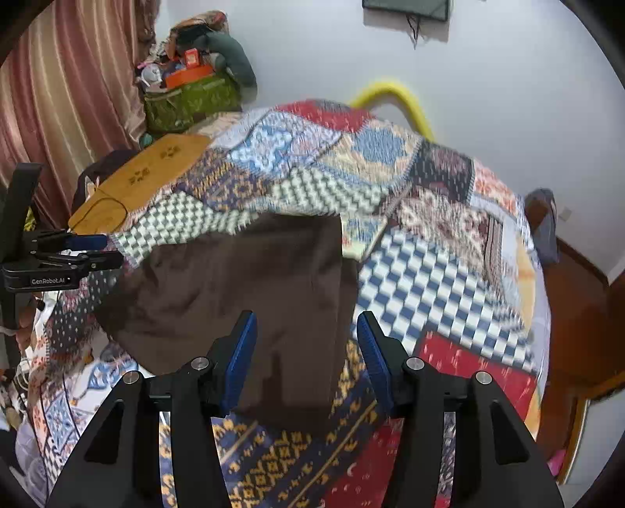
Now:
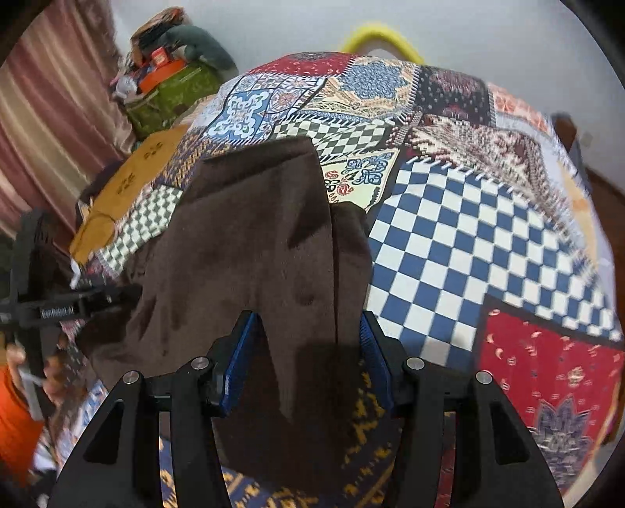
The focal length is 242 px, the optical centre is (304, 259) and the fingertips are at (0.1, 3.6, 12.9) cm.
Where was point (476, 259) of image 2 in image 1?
[422, 302]
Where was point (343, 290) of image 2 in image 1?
[339, 308]
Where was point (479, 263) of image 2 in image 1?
[424, 305]
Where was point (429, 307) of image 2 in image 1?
[388, 326]
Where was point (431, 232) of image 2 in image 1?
[397, 282]
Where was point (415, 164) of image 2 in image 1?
[396, 231]
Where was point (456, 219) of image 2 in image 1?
[415, 275]
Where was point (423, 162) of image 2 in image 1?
[402, 231]
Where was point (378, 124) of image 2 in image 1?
[375, 190]
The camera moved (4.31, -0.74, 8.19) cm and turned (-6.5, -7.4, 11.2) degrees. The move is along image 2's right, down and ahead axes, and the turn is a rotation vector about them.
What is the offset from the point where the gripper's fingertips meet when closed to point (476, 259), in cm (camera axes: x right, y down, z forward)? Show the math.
In image 1: (422, 302)
Lens distortion: too large to triangulate
Depth by eye ≈ 12.5 cm
Right of the camera ≈ 10.9 cm
Down from the camera ≈ 0.0 cm
Offset = (right, down, depth) - fingertips = (10.9, 0.0, 12.5) - (0.1, 3.6, 12.9) = (10.8, -3.6, -0.4) cm
Between the fingers? no
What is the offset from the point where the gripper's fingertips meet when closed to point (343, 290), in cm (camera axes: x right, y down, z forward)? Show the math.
In image 1: (339, 308)
Lens distortion: small
Without the rotation = (339, 308) rotated by (6.5, 7.4, -11.2) degrees = (377, 270)
Disparity in x = 377 - 343 = 34 px
Pixels from centre = 377 - 304 = 73 px
Depth = (focal length * move right - pixels from centre * move ahead) / disparity = (242 * 4.31 - 73 * 8.19) / 34 = (1043.02 - 597.87) / 34 = 445.15 / 34 = 13.1 cm
Right of the camera = (x - centre x) * depth / focal length = (343 - 304) * 13.1 / 242 = 2.1 cm
Down from the camera = (y - centre y) * depth / focal length = (290 - 259) * 13.1 / 242 = 1.7 cm
Offset = (right, down, depth) - fingertips = (2.1, 1.7, 13.1) - (0.1, 3.6, 12.9) = (2.0, -1.9, 0.2) cm
Between the fingers? no
